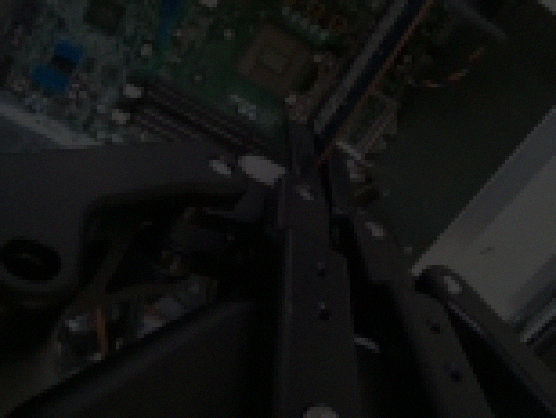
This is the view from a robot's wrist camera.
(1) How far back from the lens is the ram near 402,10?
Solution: 13.6 cm
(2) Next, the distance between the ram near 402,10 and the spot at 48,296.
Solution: 10.8 cm
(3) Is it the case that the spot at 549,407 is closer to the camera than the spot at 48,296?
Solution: no
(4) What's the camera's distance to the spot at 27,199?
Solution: 7.5 cm
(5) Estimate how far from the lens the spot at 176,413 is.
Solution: 6.5 cm
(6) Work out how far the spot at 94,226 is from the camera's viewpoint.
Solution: 8.4 cm
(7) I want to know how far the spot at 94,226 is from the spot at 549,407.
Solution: 7.8 cm
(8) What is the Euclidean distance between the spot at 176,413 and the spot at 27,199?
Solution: 3.5 cm
